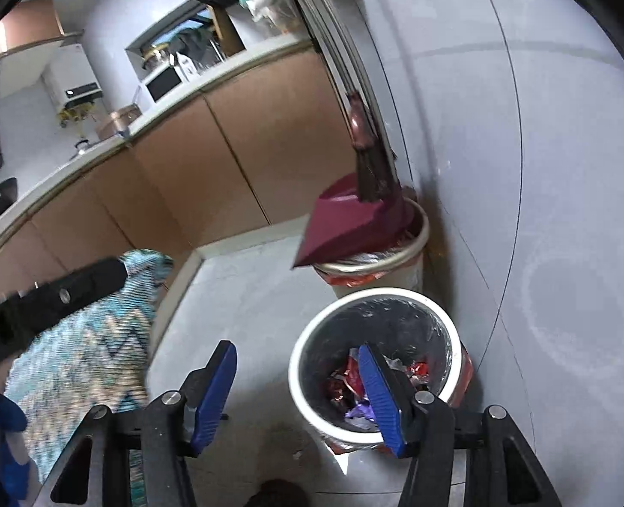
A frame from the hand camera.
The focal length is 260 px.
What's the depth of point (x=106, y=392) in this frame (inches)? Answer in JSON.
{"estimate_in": 6.2}
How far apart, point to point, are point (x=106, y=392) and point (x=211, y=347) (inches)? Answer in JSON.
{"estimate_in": 27.9}
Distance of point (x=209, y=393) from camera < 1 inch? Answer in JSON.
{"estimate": false}
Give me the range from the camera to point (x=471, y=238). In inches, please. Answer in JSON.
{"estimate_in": 13.9}
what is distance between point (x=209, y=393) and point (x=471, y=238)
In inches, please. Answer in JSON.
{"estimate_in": 15.9}
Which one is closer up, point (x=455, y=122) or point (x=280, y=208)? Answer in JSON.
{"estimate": "point (x=455, y=122)"}
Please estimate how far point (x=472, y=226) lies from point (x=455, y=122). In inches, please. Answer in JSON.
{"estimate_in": 6.1}
